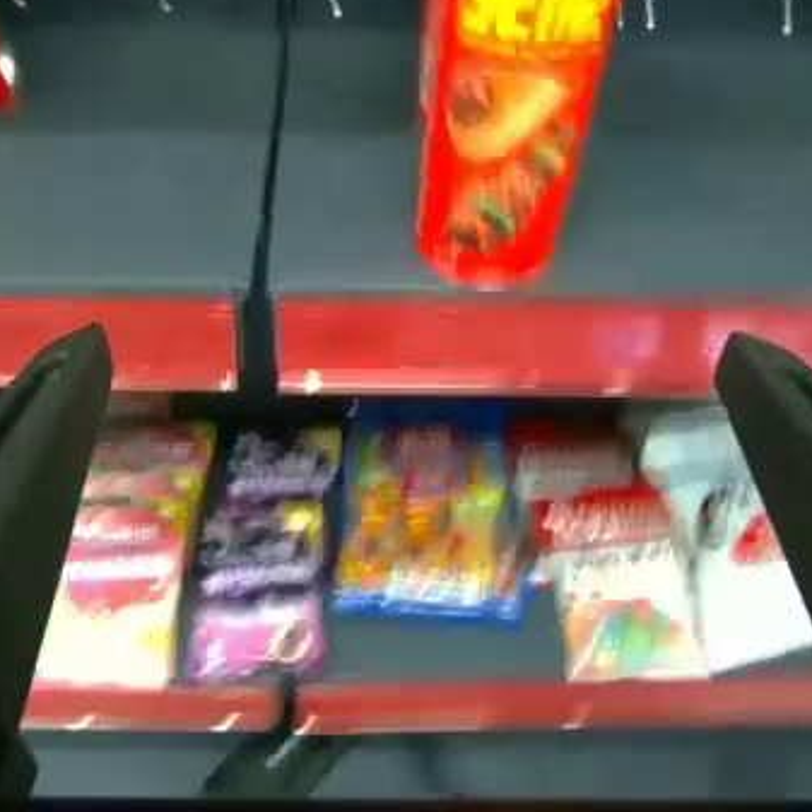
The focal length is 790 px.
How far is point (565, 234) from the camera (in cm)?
37.9
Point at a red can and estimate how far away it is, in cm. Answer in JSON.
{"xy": [514, 102], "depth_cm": 29.4}
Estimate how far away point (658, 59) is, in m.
0.531
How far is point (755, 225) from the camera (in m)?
0.390
